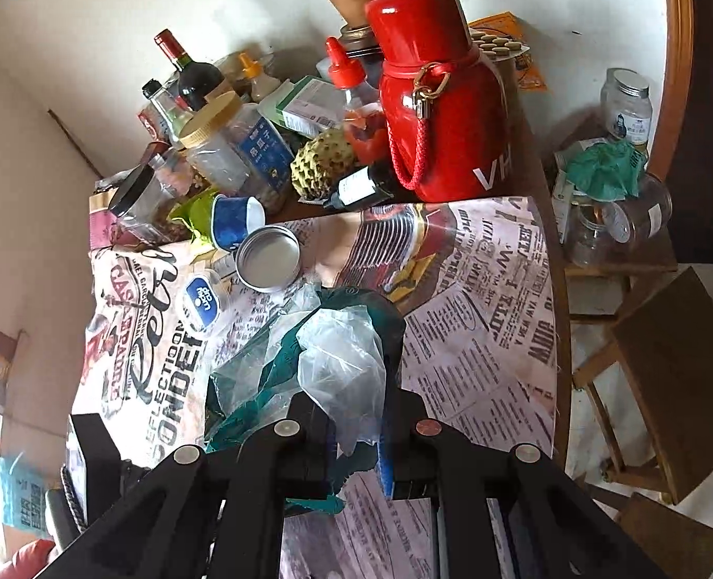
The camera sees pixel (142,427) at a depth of 33 centimetres.
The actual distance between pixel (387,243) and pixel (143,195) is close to 34 centimetres.
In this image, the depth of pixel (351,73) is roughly 24 centimetres.
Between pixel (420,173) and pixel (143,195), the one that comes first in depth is pixel (420,173).
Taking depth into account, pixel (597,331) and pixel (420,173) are 88 centimetres apart.
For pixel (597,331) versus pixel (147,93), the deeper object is pixel (597,331).
